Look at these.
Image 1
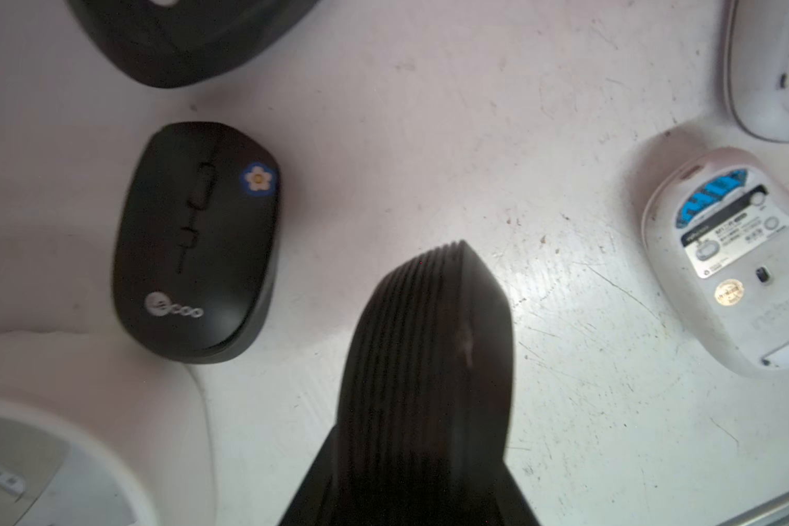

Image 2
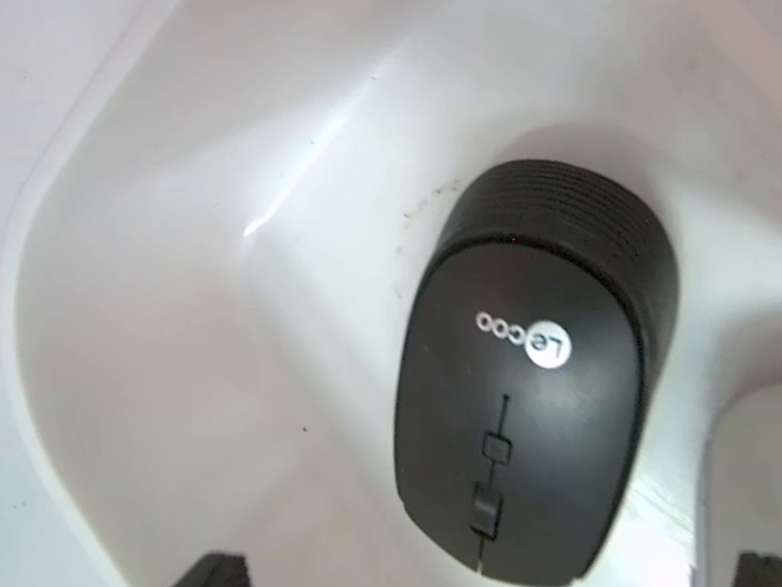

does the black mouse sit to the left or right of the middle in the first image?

left

